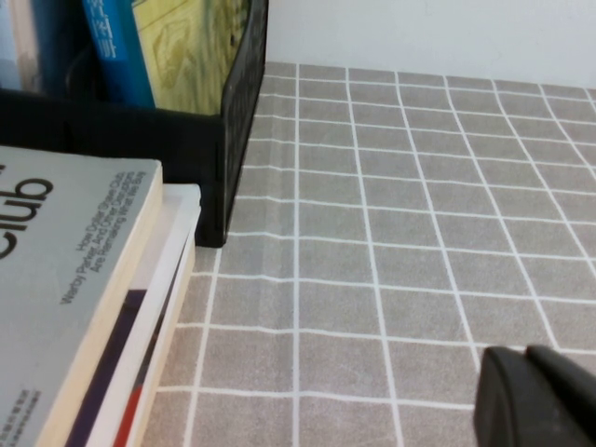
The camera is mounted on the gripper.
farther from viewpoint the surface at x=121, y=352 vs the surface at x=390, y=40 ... The surface at x=390, y=40
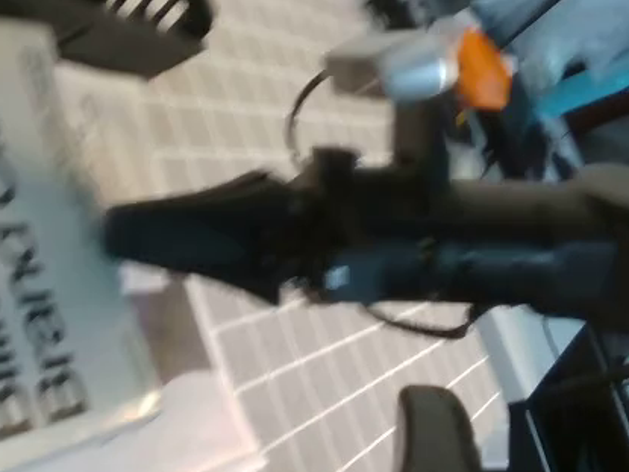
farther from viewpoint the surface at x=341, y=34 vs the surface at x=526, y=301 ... The surface at x=341, y=34
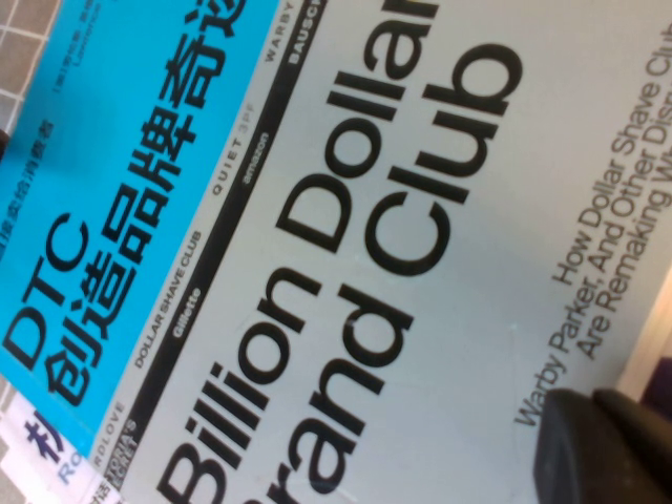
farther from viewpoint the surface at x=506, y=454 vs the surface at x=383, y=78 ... The surface at x=383, y=78
